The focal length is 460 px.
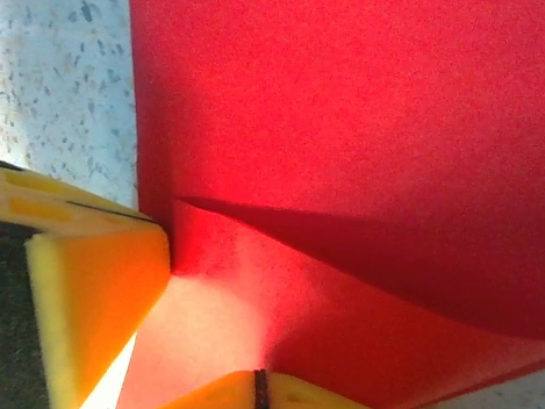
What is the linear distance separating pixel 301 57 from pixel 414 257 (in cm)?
3.7

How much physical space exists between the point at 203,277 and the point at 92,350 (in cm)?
2.9

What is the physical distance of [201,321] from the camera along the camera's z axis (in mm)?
101

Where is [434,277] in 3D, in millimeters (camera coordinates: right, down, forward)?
(24, 11, 69)

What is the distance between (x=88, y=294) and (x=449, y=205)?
58 millimetres

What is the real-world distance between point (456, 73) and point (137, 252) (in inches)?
2.48

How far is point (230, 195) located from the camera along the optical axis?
90mm

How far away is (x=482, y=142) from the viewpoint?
2.45 inches

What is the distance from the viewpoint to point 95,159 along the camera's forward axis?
116 millimetres

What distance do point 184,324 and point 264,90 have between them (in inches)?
2.26

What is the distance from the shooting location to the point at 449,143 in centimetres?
6.5

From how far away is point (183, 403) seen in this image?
0.243 feet

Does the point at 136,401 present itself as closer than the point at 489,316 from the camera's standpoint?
No

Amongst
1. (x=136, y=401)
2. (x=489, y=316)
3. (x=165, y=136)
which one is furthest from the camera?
(x=136, y=401)

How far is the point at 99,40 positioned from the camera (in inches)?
4.19

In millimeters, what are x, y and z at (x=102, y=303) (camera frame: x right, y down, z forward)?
(-30, 17, 78)

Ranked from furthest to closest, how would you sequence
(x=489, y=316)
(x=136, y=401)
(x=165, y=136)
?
(x=136, y=401) > (x=165, y=136) > (x=489, y=316)

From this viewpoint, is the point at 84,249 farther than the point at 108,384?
No

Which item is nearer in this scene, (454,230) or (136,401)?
(454,230)

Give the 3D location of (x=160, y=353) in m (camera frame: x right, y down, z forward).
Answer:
(-0.028, 0.038, 0.113)

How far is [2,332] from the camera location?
0.065 meters

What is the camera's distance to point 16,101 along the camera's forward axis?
5.26 inches

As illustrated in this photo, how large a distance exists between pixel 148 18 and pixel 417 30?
57mm
